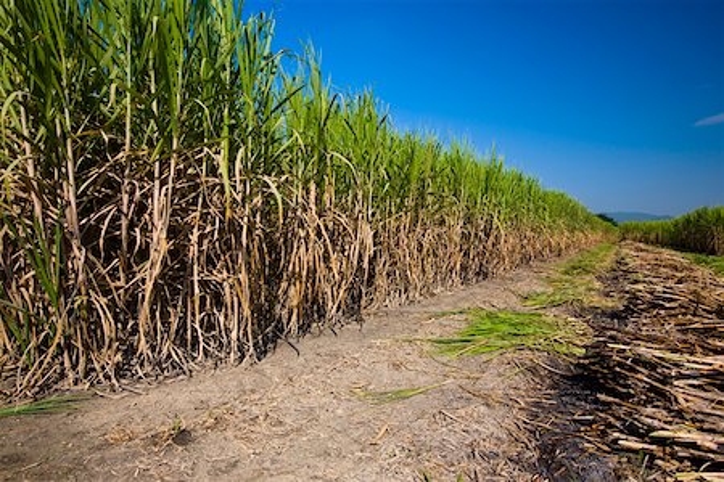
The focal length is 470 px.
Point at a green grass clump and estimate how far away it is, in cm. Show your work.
Location: (510, 334)
Endpoints: (431, 341), (580, 334)
Apparent span = sqrt((580 - 431)**2 + (341 - 334)**2) = 149 px
Actual span ~ 150.0 cm
Depth = focal length * actual span / apparent span = 470 * 150.0 / 149 = 473.2 cm
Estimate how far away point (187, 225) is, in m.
3.528
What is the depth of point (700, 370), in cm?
316.3
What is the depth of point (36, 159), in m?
3.176
